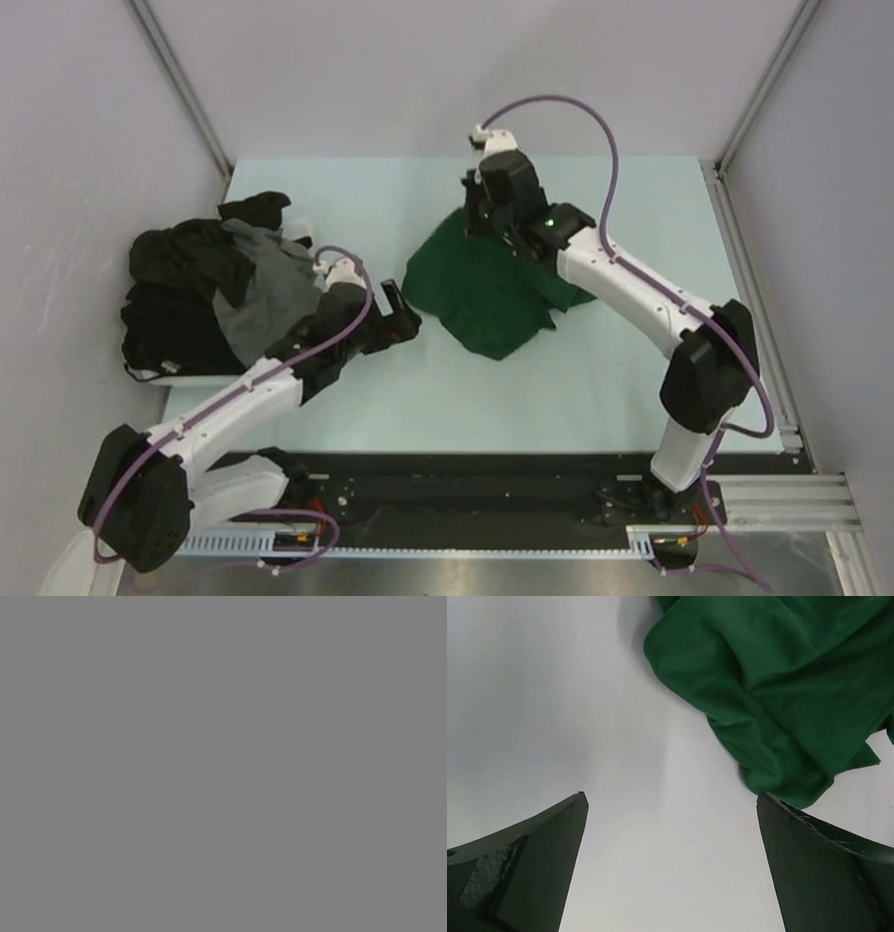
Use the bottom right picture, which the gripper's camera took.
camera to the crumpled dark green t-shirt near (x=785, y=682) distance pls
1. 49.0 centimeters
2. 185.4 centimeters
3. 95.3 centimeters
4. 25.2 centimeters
4
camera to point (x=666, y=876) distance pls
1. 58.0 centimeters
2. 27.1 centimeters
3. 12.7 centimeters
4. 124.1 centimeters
2
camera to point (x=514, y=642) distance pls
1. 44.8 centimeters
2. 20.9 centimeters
2
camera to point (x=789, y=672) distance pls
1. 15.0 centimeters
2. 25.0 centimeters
2
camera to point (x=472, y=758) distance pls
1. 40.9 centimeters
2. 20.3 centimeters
2
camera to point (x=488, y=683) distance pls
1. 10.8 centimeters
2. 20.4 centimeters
2
